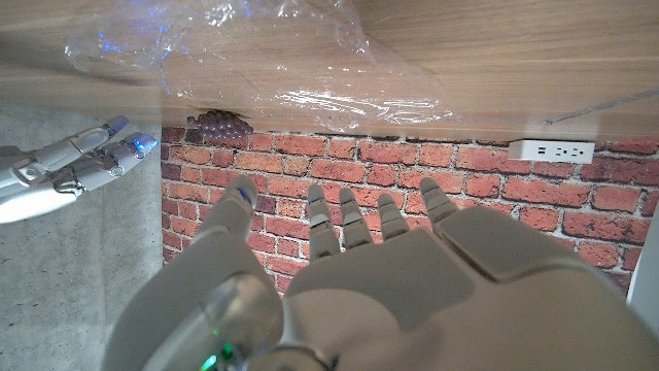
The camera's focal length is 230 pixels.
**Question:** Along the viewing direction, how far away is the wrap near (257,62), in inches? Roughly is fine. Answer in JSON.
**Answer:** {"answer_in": 9}

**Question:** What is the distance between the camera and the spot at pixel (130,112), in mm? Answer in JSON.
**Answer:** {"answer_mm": 617}

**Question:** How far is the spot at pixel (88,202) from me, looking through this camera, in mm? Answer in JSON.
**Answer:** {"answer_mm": 805}

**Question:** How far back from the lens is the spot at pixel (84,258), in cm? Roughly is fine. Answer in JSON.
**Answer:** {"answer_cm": 81}

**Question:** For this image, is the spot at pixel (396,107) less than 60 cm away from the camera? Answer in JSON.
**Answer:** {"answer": true}

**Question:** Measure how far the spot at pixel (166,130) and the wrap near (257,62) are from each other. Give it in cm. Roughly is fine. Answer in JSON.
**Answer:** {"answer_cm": 90}

